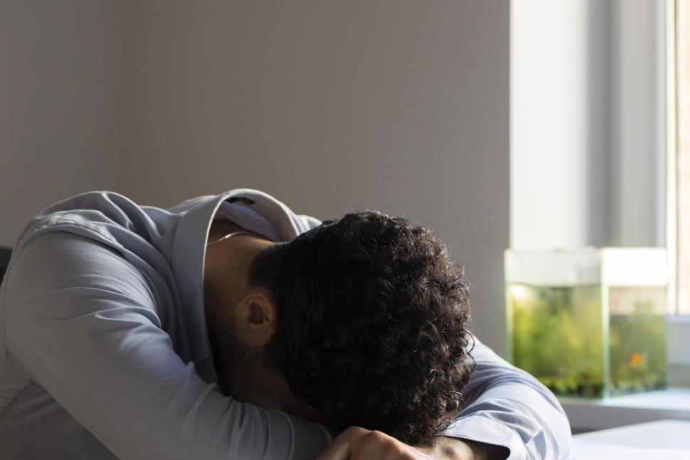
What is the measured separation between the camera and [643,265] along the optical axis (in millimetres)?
2021

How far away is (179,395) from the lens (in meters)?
1.05

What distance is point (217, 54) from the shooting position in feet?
8.56

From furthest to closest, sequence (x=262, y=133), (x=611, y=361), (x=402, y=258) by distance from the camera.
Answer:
(x=262, y=133), (x=611, y=361), (x=402, y=258)

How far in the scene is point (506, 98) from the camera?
2114 mm

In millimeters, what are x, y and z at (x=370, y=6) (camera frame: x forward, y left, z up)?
(2334, -50, 427)

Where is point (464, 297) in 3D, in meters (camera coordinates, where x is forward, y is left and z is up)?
(1.18, -0.12, -0.07)

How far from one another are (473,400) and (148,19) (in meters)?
1.65

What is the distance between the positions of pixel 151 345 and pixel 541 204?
1222 millimetres

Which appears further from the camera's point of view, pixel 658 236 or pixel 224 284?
pixel 658 236

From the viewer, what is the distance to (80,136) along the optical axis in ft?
8.86

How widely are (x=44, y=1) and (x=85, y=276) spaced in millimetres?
1634

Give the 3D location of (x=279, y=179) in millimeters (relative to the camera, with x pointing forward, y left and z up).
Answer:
(2476, 130, 102)

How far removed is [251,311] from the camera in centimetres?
121

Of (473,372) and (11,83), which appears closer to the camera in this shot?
(473,372)

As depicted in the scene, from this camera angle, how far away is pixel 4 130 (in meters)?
2.56

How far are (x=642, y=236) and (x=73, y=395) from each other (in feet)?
4.66

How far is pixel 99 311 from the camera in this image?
110 cm

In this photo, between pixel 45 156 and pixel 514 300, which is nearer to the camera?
pixel 514 300

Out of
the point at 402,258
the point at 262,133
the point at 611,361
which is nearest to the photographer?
the point at 402,258

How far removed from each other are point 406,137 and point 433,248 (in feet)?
3.67

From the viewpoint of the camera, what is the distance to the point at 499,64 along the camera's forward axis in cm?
213

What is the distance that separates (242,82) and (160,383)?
1.57 metres
